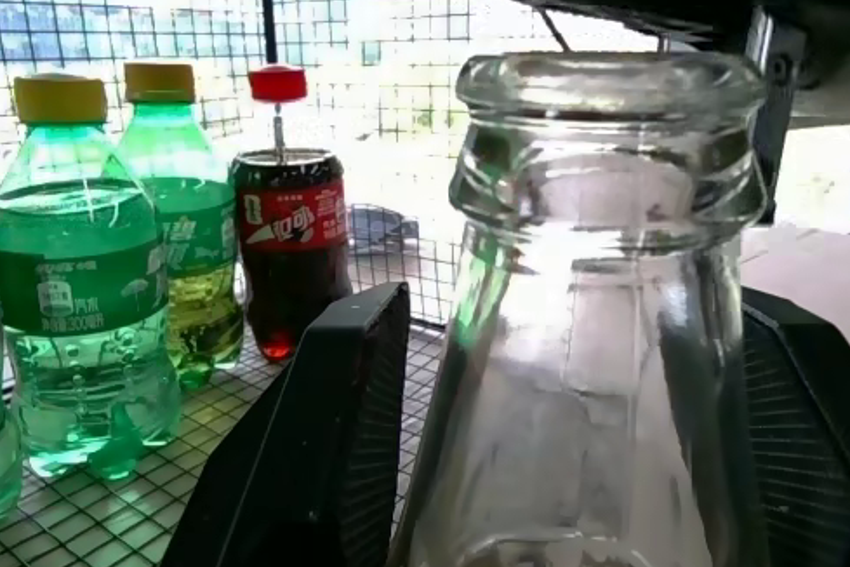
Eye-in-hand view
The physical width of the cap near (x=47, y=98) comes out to 1.8 centimeters.
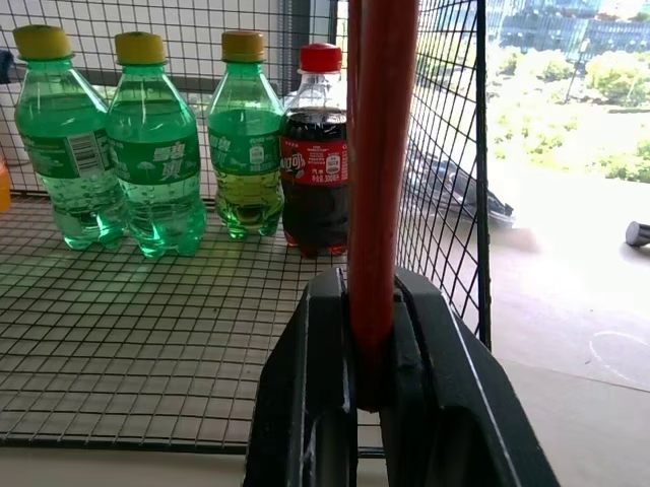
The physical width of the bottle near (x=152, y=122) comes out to 5.9 centimeters.
